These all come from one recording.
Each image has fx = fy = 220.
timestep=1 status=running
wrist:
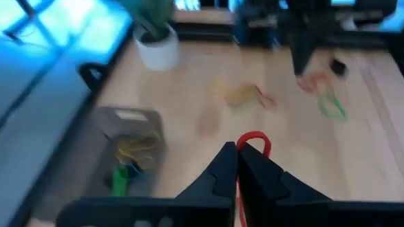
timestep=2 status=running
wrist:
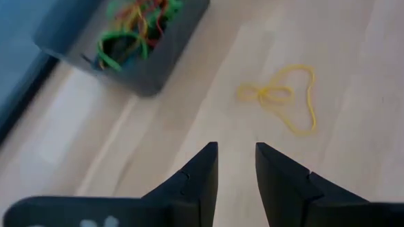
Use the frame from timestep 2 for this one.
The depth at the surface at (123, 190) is 0.251 m.
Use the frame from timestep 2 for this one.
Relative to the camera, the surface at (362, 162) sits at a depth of 0.204 m.
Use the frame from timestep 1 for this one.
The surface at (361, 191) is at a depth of 0.367 m.
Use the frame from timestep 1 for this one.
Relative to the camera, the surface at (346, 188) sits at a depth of 0.372 m.
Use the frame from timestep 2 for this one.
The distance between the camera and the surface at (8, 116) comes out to 0.316 m.
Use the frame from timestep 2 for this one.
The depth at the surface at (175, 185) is 0.064 m.
